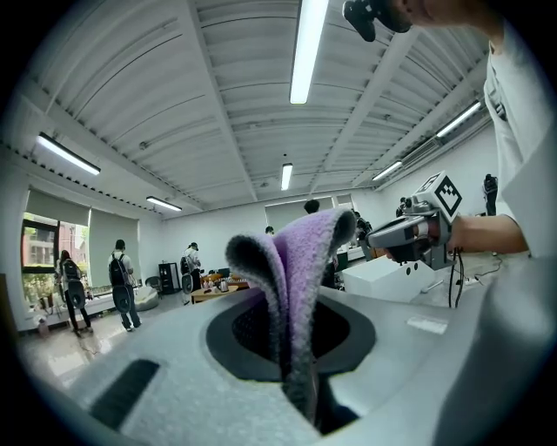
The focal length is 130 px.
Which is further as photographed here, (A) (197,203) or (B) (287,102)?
(A) (197,203)

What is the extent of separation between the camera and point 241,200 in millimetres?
4318

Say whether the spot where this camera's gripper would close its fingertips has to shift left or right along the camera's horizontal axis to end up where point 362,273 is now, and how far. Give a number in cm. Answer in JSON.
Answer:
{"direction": "right", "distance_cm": 108.0}

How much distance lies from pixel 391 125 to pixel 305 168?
2.180 meters

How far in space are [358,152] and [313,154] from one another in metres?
1.189

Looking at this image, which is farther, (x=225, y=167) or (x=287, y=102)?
(x=225, y=167)

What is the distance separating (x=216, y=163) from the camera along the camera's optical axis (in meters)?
2.341

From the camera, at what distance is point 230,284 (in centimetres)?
334.3

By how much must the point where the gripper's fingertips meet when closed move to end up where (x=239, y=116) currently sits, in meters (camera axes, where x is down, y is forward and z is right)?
(-1.457, 1.367, -0.603)

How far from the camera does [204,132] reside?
61.90 inches

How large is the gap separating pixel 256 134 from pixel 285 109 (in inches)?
24.26

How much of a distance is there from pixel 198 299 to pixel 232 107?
3.249 meters

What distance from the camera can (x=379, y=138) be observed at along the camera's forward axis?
2.226 m

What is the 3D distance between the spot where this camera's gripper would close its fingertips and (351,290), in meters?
2.107

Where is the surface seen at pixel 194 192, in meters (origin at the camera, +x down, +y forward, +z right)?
(-0.746, 3.180, -2.443)

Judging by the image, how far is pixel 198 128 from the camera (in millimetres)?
1466

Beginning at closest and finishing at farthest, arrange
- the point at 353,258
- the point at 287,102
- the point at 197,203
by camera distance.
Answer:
the point at 287,102 < the point at 197,203 < the point at 353,258

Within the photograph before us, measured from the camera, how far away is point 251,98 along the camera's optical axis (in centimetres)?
125.8

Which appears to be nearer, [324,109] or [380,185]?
[324,109]

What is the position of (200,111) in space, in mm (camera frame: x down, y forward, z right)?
(-1364, 1227, -1052)

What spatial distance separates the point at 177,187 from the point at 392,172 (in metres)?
6.704

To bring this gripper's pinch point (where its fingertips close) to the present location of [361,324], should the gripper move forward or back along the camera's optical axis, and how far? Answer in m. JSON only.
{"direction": "back", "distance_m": 0.052}

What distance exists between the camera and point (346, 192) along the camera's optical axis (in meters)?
4.707

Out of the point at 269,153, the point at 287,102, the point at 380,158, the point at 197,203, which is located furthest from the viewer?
the point at 197,203

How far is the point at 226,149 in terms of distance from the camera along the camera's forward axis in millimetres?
2051

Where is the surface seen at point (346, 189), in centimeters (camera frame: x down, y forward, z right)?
(-114.5, 472.0, 243.6)

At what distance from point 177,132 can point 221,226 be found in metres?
3.292
